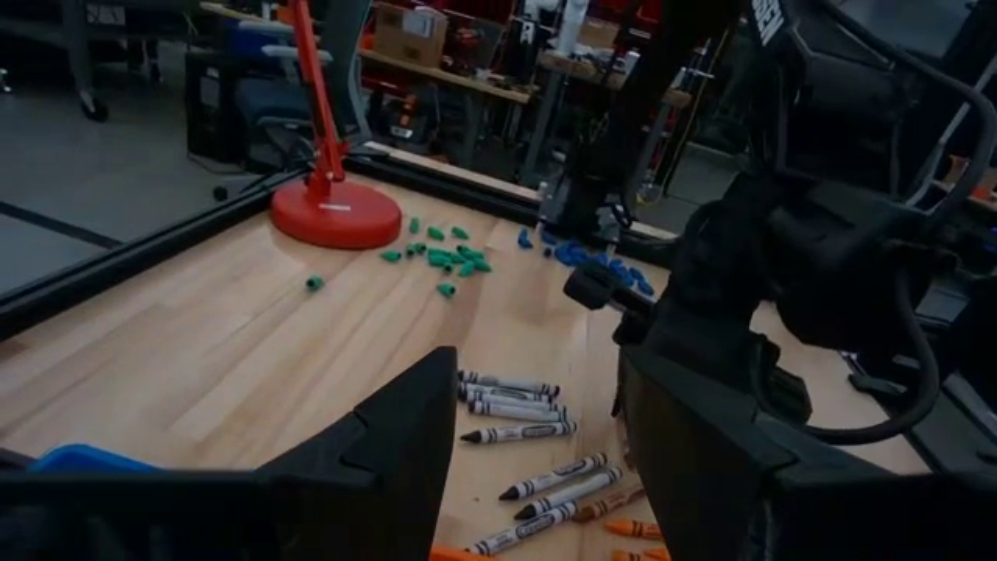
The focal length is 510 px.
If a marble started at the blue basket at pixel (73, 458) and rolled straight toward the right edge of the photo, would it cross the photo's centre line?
yes
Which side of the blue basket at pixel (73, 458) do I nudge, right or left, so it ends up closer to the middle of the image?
left
